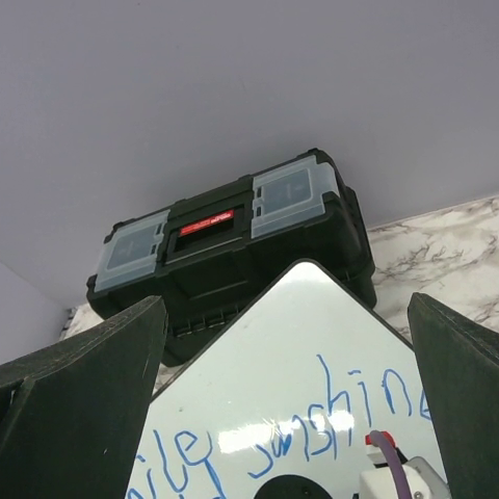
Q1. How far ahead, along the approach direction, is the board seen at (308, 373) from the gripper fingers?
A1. 11.6 centimetres ahead.

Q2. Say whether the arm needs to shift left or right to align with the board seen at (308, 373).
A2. Looks like right.

